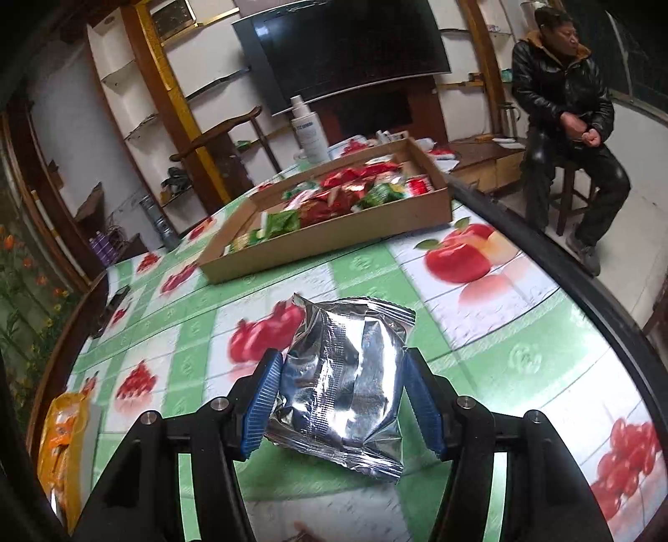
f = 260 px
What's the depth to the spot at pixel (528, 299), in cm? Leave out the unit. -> 14.5
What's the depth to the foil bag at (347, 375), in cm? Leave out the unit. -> 10.4
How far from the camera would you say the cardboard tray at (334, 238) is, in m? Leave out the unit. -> 0.247
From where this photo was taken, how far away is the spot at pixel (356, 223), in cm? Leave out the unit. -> 23.3
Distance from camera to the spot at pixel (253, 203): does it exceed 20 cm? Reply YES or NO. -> YES
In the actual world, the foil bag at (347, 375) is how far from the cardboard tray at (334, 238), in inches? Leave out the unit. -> 6.6
